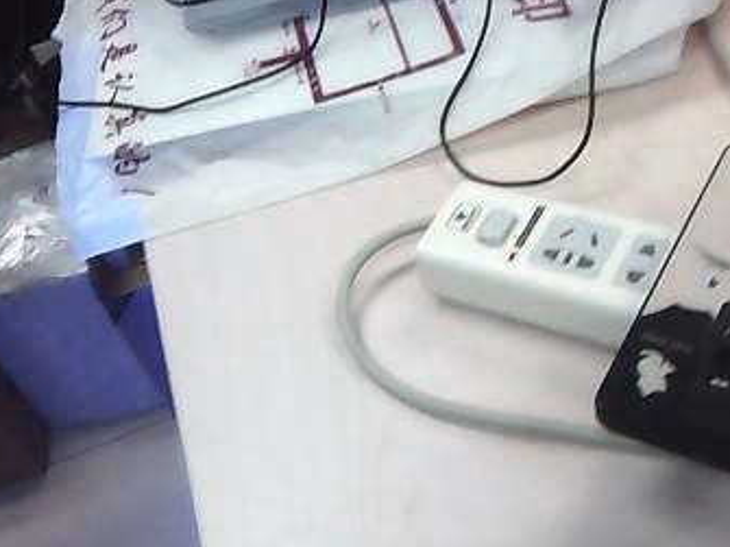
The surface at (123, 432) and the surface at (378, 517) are 49.2in apart.
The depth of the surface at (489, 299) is 18.4in.
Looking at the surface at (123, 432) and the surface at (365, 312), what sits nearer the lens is the surface at (365, 312).
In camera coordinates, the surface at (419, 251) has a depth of 18.7in.
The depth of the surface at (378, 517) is 16.5in.
